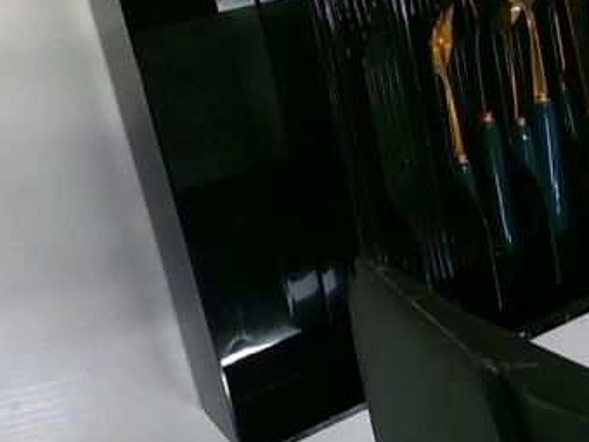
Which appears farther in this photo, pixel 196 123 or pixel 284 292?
pixel 284 292

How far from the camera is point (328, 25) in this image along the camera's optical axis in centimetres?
34.6

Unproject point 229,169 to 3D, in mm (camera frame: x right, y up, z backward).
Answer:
(-33, 26, -340)

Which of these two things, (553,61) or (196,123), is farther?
(553,61)

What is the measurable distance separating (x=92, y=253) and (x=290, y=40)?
143mm

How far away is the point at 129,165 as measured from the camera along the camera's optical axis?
319 mm

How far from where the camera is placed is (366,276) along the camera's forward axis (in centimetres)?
14.2

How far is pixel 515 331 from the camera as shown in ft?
1.255

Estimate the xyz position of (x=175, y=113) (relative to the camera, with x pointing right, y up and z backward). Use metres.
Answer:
(-0.058, 0.052, -0.324)

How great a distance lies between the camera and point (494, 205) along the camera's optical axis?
1.328ft

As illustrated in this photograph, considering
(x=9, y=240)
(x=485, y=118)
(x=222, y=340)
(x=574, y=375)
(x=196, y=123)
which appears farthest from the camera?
(x=485, y=118)

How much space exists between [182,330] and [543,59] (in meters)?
0.253

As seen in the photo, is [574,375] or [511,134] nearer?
[574,375]

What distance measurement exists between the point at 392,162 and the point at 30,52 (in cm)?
19.6

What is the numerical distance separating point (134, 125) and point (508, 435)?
0.247 m

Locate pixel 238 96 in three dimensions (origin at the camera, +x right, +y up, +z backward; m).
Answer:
(-0.028, 0.062, -0.337)

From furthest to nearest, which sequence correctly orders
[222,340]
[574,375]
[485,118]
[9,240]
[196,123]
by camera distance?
[485,118] → [222,340] → [196,123] → [9,240] → [574,375]

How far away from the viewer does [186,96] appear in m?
0.325

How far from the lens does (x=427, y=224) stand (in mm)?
396

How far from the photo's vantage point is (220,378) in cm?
30.1

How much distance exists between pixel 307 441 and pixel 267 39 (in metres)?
0.220

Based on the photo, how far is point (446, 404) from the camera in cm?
9.9

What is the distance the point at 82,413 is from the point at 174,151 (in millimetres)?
136
